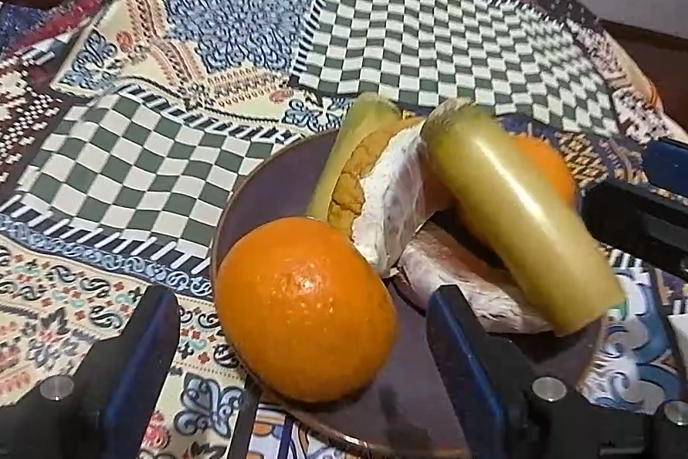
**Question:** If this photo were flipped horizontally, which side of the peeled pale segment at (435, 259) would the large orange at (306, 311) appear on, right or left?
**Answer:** right

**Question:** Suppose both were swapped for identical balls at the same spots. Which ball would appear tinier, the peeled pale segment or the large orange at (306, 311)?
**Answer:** the peeled pale segment

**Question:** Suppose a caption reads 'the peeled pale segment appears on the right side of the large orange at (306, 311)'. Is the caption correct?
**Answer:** yes

